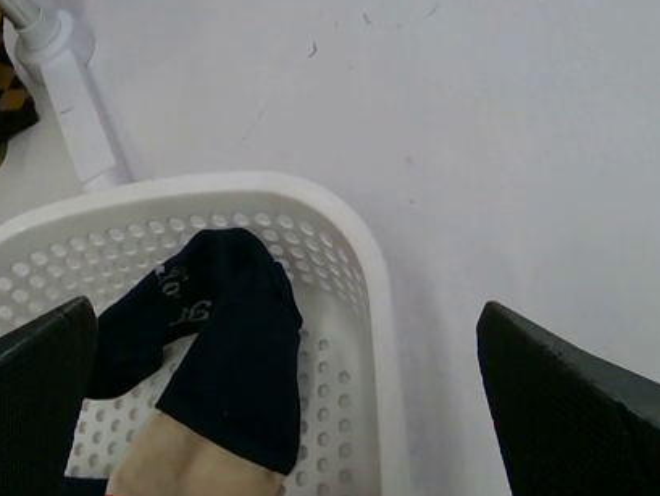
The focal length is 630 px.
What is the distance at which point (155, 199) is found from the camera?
11.55 inches

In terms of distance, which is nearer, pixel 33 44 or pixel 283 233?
pixel 283 233

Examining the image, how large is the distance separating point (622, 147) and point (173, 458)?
0.27 meters

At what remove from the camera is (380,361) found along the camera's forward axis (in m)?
0.23

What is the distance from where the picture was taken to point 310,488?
29.5 centimetres

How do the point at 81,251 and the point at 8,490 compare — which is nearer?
the point at 8,490

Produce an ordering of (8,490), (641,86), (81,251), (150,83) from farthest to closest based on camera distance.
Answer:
(150,83) > (641,86) > (81,251) > (8,490)

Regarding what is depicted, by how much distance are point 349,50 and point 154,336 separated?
23.2cm

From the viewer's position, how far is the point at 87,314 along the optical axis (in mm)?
142

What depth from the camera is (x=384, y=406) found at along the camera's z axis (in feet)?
0.73

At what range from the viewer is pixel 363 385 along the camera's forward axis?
1.018ft

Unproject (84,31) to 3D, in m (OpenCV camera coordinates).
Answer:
(-0.198, -0.175, 0.496)

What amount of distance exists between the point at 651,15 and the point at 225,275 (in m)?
0.29

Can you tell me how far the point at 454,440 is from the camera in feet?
0.96

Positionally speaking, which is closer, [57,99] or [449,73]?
[449,73]

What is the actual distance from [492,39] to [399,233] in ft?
0.47

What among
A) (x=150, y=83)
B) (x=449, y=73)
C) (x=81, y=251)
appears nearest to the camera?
(x=81, y=251)

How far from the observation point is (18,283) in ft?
1.07

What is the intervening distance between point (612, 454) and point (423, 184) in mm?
279

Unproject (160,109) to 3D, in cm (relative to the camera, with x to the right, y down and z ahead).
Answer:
(-12.2, -10.0, 44.9)

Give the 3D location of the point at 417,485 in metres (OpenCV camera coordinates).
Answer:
(0.039, 0.107, 0.288)

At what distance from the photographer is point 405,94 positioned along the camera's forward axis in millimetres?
394

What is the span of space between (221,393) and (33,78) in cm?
35.5
